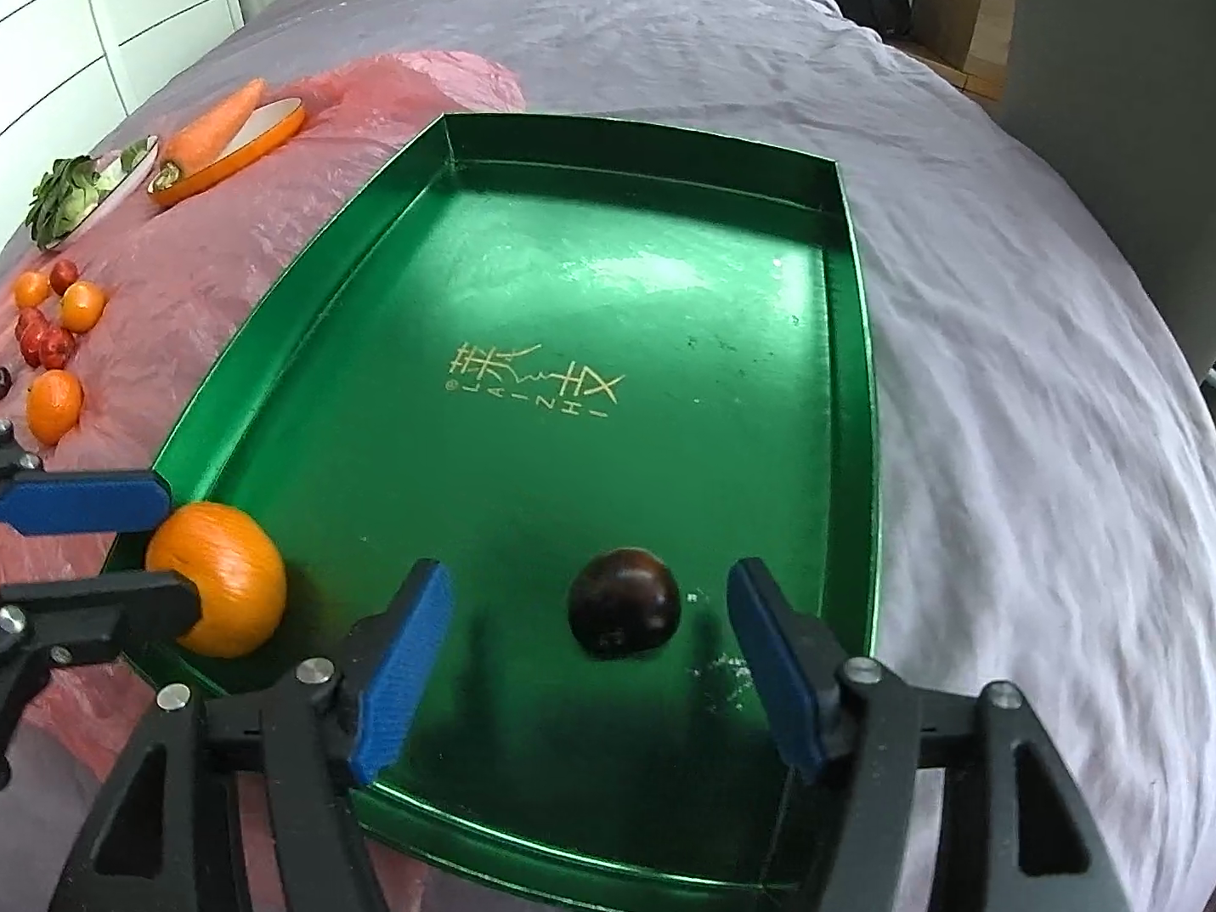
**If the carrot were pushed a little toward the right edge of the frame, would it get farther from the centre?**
No.

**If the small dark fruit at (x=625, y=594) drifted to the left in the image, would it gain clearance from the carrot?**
No.

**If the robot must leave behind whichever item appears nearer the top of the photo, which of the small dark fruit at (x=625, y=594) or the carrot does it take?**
The small dark fruit.

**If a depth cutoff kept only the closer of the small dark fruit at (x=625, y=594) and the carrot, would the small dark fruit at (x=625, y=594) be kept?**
Yes.

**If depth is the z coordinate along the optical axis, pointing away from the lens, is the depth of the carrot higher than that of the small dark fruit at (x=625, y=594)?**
Yes.

